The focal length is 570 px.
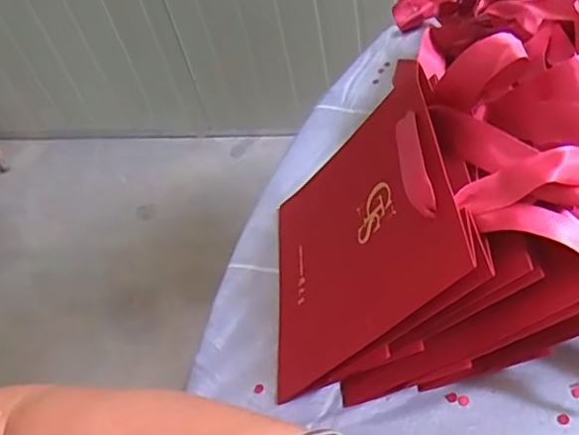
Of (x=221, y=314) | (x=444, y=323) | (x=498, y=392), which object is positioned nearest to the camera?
(x=444, y=323)

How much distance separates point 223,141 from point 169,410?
1.742 m

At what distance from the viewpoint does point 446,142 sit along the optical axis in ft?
0.895

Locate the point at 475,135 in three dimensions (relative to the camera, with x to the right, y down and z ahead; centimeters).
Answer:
(8.8, -3.9, 26.1)

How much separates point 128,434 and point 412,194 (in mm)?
151

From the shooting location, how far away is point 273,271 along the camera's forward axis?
352 mm

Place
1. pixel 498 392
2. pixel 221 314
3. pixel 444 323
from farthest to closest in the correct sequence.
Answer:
pixel 221 314 → pixel 498 392 → pixel 444 323

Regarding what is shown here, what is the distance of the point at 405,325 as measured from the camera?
9.44 inches

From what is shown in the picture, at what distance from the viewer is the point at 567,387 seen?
0.267 meters

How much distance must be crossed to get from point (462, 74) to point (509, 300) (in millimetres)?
108

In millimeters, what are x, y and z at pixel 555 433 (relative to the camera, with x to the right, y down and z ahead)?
(127, 104, 256)

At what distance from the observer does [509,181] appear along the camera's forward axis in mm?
238

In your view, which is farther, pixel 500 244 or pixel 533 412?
pixel 533 412

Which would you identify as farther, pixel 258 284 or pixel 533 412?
pixel 258 284

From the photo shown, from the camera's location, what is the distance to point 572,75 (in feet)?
0.851

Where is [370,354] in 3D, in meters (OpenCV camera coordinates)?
(0.037, 0.062, 0.256)

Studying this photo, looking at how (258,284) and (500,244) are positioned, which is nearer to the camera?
(500,244)

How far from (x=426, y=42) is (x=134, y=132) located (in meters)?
1.736

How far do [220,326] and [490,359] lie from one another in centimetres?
15.2

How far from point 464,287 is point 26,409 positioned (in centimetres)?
18.9

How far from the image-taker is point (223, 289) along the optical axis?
35.0 cm

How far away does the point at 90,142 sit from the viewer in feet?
7.075

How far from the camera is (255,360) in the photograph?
31.2cm
